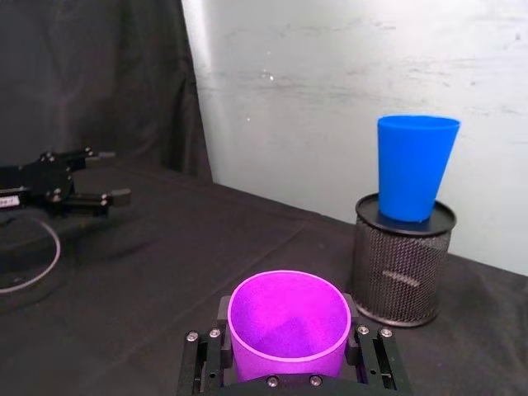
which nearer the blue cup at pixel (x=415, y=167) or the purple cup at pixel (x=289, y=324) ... the purple cup
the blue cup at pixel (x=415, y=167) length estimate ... 98 mm
